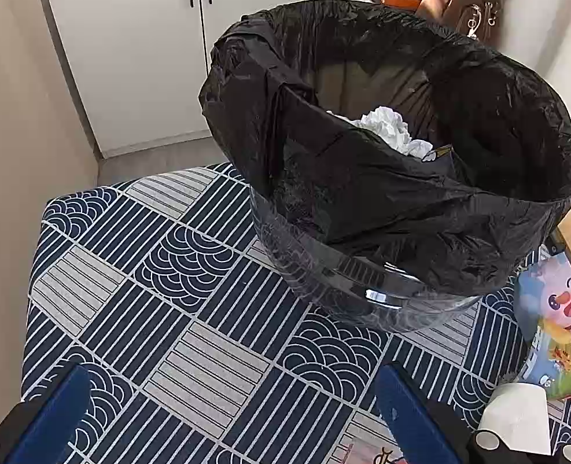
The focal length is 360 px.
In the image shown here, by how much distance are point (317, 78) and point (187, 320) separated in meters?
0.237

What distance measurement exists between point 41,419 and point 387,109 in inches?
12.17

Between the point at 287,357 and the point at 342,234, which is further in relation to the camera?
the point at 287,357

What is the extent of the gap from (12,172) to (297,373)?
27.46 inches

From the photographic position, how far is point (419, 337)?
0.287m

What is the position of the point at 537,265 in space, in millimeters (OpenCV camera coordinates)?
(249, 25, 284)

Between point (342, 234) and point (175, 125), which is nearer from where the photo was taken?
point (342, 234)

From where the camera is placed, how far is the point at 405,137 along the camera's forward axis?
0.925ft

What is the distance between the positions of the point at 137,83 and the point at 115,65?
0.383ft

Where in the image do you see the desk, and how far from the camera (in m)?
(139, 293), 0.287 m

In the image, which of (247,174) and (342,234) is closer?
(342,234)

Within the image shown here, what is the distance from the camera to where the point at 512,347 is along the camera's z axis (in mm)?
287

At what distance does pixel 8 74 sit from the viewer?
1.859 ft

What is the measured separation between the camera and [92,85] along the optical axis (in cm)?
110.8

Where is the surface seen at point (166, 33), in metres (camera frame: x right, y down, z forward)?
(-0.382, -0.704, 1.060)

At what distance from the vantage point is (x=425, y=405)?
0.273ft

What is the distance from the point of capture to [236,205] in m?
0.353

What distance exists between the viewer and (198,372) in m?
0.253
